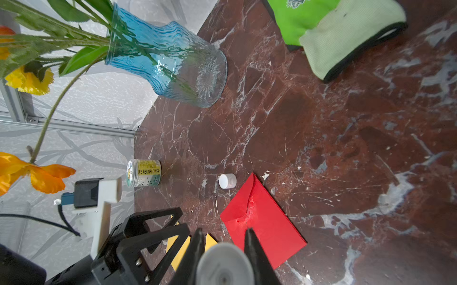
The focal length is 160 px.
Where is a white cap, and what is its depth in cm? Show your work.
Pixel: (227, 179)
Edges: (218, 181), (236, 181)
Size in the image = 236 − 218 = 18 px
Real size ≈ 3.1 cm
Distance from the camera = focal length × real size ÷ size in the image = 160 × 3.1 ÷ 18 = 27.6 cm
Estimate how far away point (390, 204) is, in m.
0.15
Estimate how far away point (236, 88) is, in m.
0.31
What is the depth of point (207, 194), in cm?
34.3
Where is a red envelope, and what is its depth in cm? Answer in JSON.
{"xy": [253, 210], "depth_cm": 25.0}
